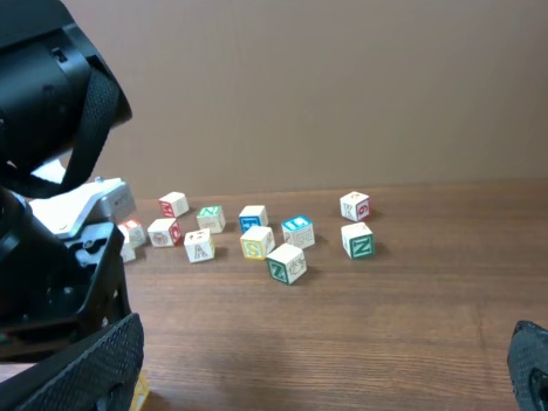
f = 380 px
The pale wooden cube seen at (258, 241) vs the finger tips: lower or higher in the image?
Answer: higher
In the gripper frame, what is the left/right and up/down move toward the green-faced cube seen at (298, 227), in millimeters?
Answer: 38 millimeters left; 158 millimeters down
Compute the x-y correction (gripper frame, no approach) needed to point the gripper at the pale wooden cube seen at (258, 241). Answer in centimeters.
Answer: 8.5 centimeters left; 16.8 centimeters down
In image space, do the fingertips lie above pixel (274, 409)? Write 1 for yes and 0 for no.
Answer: 1
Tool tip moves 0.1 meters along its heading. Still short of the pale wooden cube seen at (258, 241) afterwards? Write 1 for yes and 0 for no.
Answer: 1
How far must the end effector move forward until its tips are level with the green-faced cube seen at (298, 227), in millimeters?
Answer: approximately 345 millimeters
